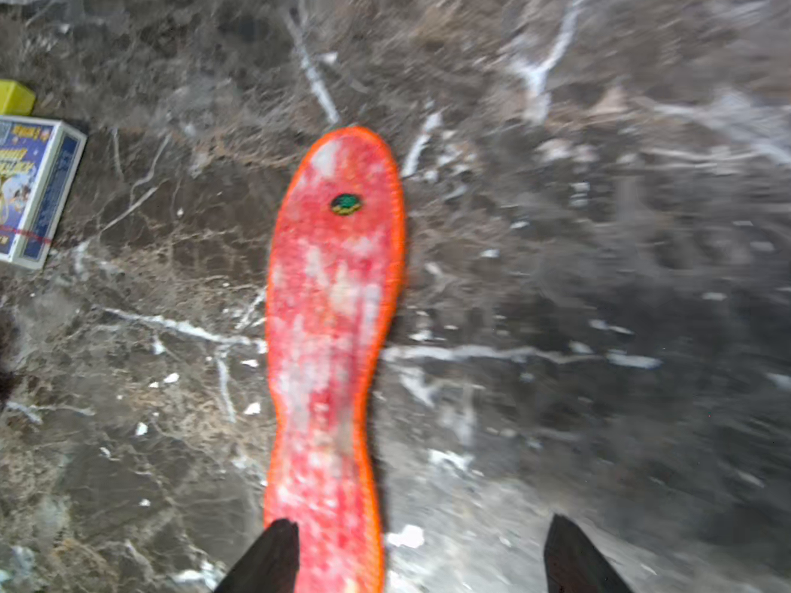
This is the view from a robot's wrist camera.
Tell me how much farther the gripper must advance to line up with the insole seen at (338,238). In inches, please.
5.5 in
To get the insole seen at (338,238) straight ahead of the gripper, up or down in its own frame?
up
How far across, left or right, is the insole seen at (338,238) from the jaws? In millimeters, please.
left by 43 mm
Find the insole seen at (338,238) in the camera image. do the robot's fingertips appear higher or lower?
lower
